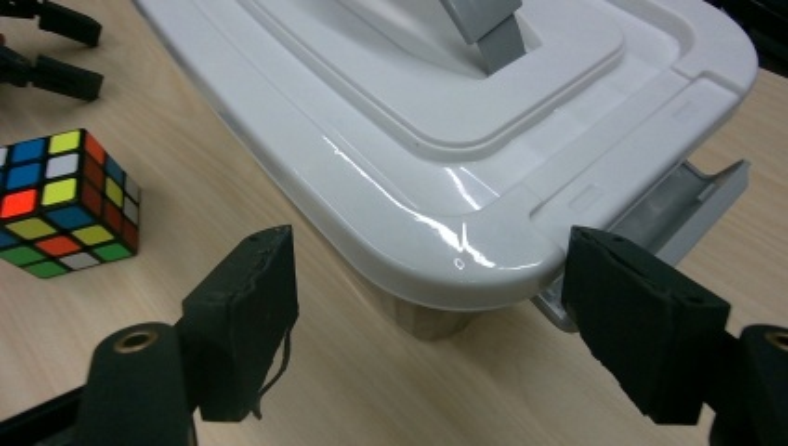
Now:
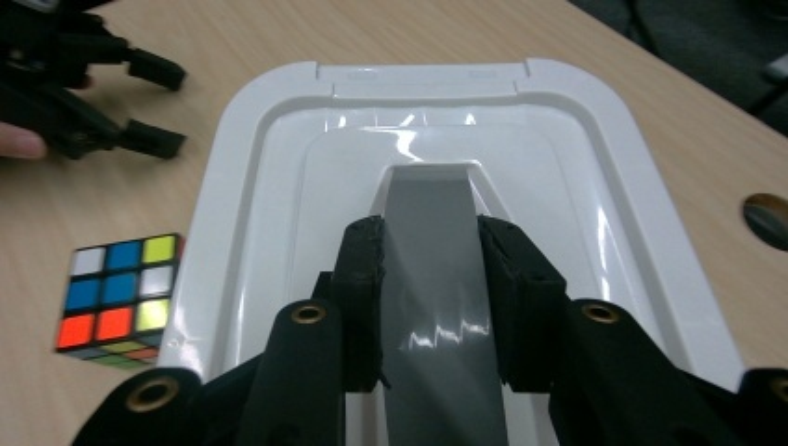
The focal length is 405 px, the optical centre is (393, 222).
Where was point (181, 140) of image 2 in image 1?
[99, 79]
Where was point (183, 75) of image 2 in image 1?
[99, 28]
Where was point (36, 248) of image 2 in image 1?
out of view
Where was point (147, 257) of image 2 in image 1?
[53, 149]
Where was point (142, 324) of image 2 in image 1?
[48, 199]
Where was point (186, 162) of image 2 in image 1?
[107, 104]
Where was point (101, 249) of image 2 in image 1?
[5, 149]
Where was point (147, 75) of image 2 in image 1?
[60, 28]
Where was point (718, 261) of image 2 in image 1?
hidden
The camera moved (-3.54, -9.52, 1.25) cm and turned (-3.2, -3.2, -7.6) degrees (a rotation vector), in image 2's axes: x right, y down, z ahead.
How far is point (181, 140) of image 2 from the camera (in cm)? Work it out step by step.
Match in image 1: (99, 79)
Lens distortion: small
With the camera's turn undone = (99, 79) rotated by (3.2, 3.2, 7.6) degrees = (148, 23)
Shift in y = 23 - 140 = -117 px
Pixels from centre = 23 - 222 = -199 px
Depth = (focal length × move down - pixels from centre × move ahead) / shift = (405 × (-9.52) - (-199) × 1.25) / (-117) = (-3855.6 - (-248.75)) / (-117) = -3606.85 / (-117) = 30.8 cm
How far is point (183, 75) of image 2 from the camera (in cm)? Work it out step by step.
Match in image 1: (99, 28)
Lens distortion: small
With the camera's turn undone = (99, 28) rotated by (3.2, 3.2, 7.6) degrees = (153, -29)
Shift in y = -29 - 75 = -104 px
Pixels from centre = -29 - 222 = -251 px
Depth = (focal length × move down - pixels from centre × move ahead) / shift = (405 × (-9.52) - (-251) × 1.25) / (-104) = (-3855.6 - (-313.75)) / (-104) = -3541.85 / (-104) = 34.1 cm
